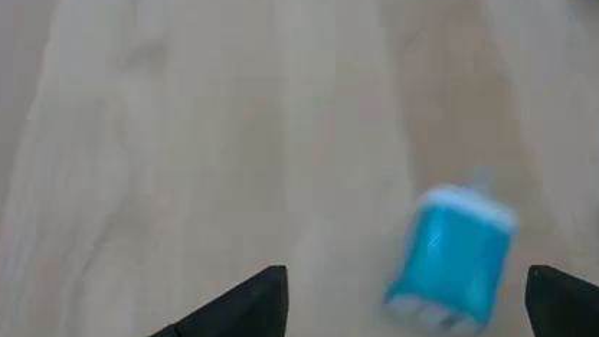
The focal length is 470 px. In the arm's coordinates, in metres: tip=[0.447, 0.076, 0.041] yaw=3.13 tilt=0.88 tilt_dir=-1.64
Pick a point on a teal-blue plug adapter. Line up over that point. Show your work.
Teal-blue plug adapter: pixel (452, 262)
Going straight down, the gripper lands at: (396, 302)
Offset right in the image: about 0.014 m
Offset up in the image: about 0.009 m
Image right, in the arm's axes = (cos(yaw), sin(yaw)) = (cos(3.13), sin(3.13)) = (-1.000, 0.012)
Image up, in the arm's axes = (-sin(yaw), cos(yaw)) = (-0.012, -1.000)
Move = offset right * image right + offset up * image up = 0.014 * (-1.000, 0.012) + 0.009 * (-0.012, -1.000) = (-0.014, -0.009) m
New position = tip + move = (0.447, 0.076) + (-0.014, -0.009) = (0.433, 0.067) m
Distance to move = sqrt((-0.014)^2 + (-0.009)^2) = 0.017 m
Already lined up (within 0.02 m)? 0.017 < 0.02, so yes
